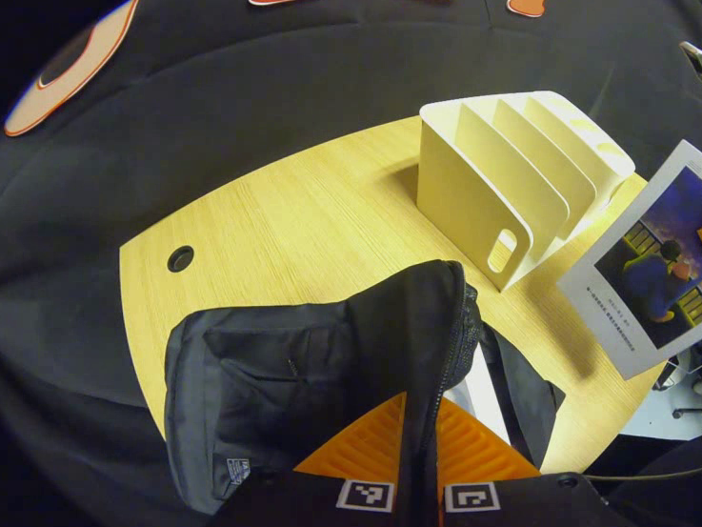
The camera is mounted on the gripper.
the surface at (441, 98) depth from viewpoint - 64.5 cm
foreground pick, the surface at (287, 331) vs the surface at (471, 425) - The surface at (471, 425)
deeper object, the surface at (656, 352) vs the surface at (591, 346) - The surface at (591, 346)
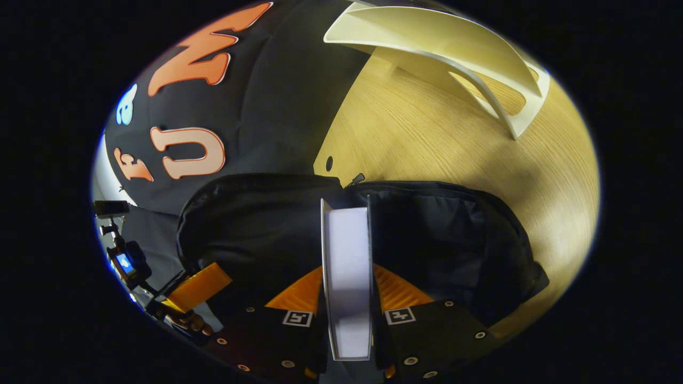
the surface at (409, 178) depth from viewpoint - 25.8 cm
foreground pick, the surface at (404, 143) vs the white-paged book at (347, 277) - The white-paged book at (347, 277)
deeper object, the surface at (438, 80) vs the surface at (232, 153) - The surface at (232, 153)
